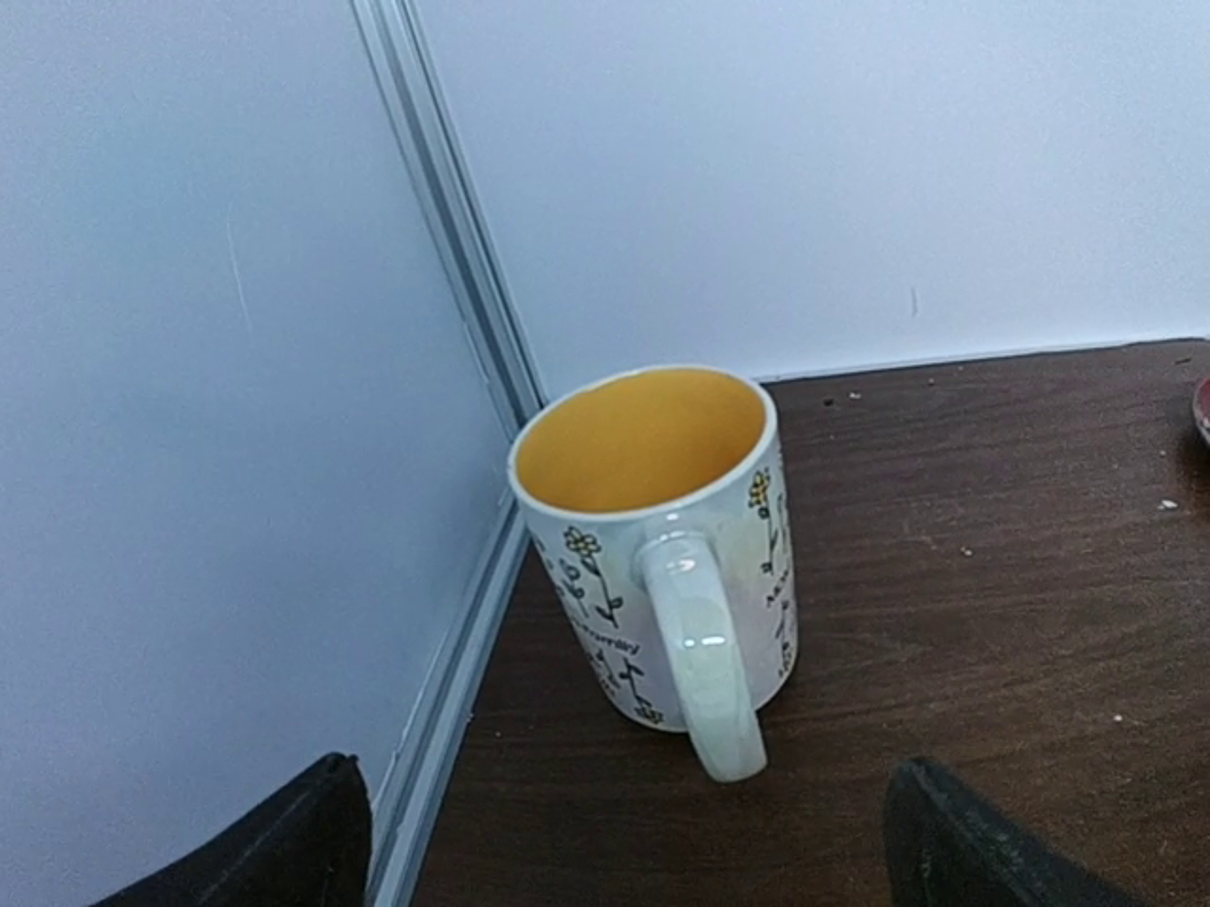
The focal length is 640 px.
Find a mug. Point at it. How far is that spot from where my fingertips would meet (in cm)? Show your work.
Where the fingertips would meet: at (628, 802), depth ≈ 9.3 cm
Mug: at (649, 480), depth ≈ 24.5 cm
Forward = object depth - fingertip depth = 24.5 - 9.3 = 15.2 cm
Right of the fingertips ≈ 0.9 cm
Down from the fingertips ≈ -5.0 cm
Distance = sqrt(forward^2 + right^2 + down^2) = sqrt(15.2^2 + 0.9^2 + (-5.0)^2) = 16.0 cm
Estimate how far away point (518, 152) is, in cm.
40.7
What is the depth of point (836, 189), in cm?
38.7
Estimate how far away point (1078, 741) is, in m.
0.183
